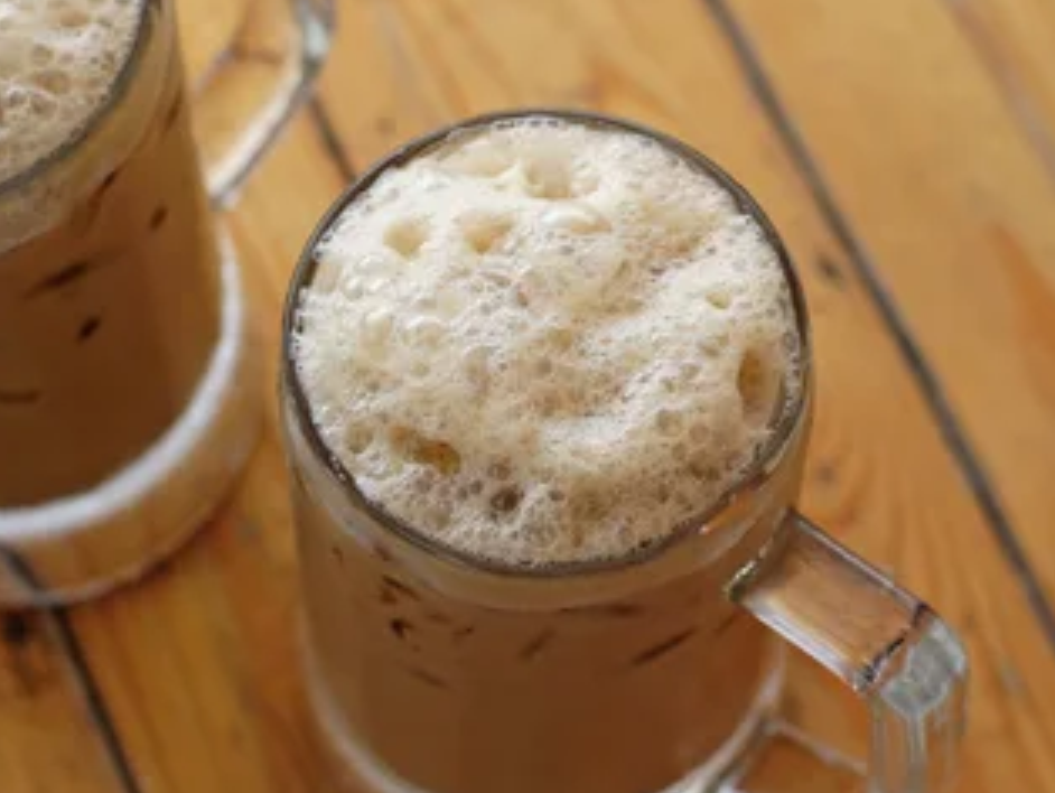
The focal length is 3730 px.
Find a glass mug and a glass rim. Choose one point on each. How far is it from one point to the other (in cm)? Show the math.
Glass mug: at (48, 270), depth ≈ 58.8 cm
Glass rim: at (582, 566), depth ≈ 53.6 cm
Gap in the image plane ≈ 9.4 cm
Depth gap = 58.8 - 53.6 = 5.2 cm
Distance = sqrt(gap in the image plane^2 + depth gap^2) = sqrt(9.4^2 + 5.2^2) = 10.7 cm
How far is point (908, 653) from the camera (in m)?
0.550
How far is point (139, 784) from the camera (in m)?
0.667
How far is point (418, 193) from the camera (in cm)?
56.7
